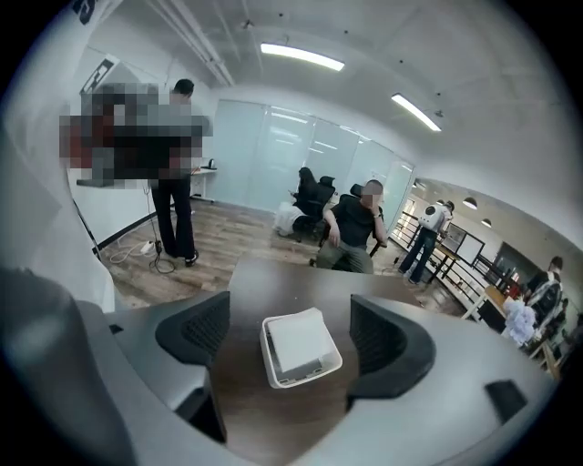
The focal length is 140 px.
**Question:** Measured from the camera, is pixel (202, 164) farther than the table at pixel (274, 283)?
A: No
B: Yes
**Answer:** B

**Question:** At what distance from the camera does pixel (278, 278) appear?
A: 0.83 metres
B: 0.45 metres
**Answer:** B

**Question:** Depth to pixel (302, 233), please.
A: 4.03 metres
B: 5.88 metres
C: 2.76 metres
D: 8.59 metres
**Answer:** C

**Question:** camera to pixel (322, 174) longer than camera to pixel (194, 207)?
A: No
B: Yes
**Answer:** B

**Question:** How much distance lies between pixel (348, 133) and the table at pixel (274, 283), point to point?
A: 3.58 metres
B: 7.72 metres
C: 5.25 metres
**Answer:** A

**Question:** Find the depth of pixel (348, 133).
A: 2.65 metres
B: 4.86 metres
**Answer:** A

